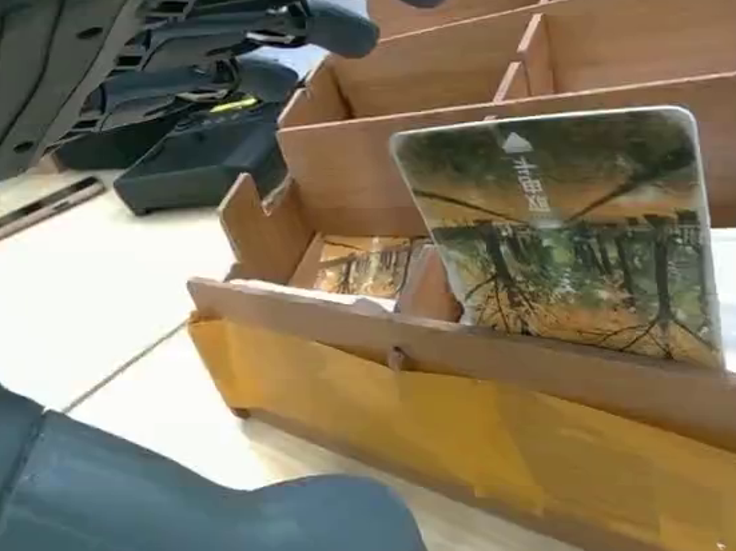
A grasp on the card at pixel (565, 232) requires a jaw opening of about 5.3 cm.
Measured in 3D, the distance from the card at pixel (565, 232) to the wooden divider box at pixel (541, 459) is 7.0 cm.
